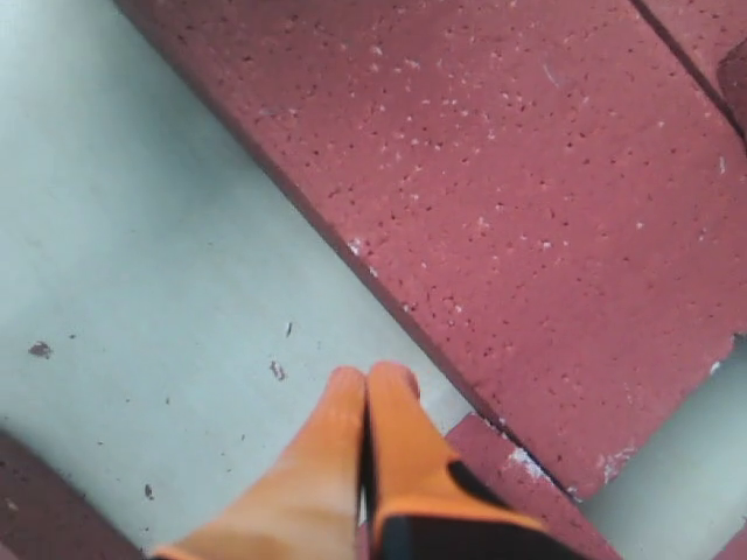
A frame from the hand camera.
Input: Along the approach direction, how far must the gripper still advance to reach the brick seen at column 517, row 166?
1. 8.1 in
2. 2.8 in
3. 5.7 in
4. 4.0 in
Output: 2
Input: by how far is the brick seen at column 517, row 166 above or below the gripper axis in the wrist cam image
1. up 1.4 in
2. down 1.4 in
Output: 1
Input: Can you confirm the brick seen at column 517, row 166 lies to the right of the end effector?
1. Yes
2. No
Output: 1
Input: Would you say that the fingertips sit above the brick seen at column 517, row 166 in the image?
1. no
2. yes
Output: 1
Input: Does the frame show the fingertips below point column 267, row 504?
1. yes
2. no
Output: 2
